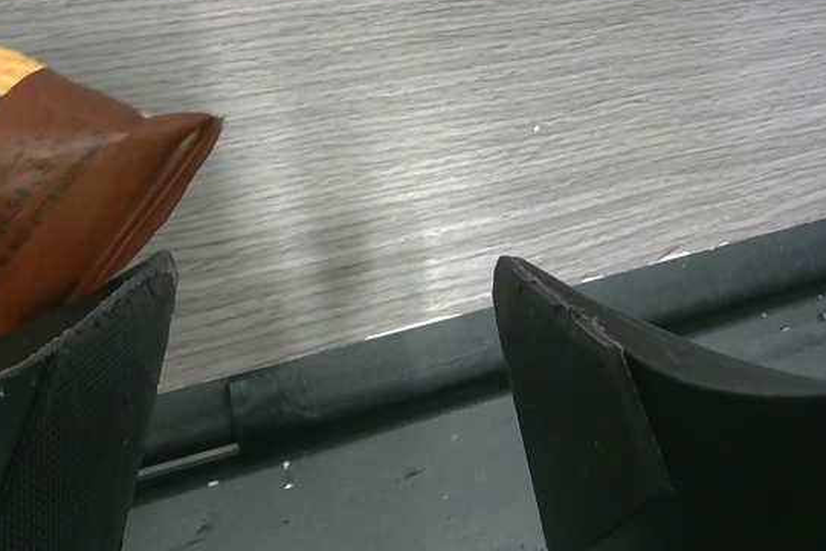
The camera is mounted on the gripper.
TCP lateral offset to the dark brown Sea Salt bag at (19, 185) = 57mm left.
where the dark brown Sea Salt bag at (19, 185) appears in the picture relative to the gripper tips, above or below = Above.
